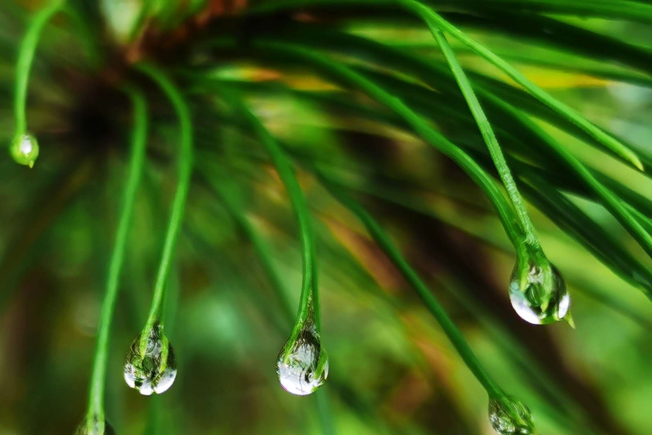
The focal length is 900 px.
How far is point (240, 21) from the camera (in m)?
0.081
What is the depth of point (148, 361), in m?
0.056
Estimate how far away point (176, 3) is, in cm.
8.0
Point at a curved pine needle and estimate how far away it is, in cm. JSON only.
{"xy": [117, 260], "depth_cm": 6.0}
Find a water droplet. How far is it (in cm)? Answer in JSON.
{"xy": [150, 363], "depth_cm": 5.6}
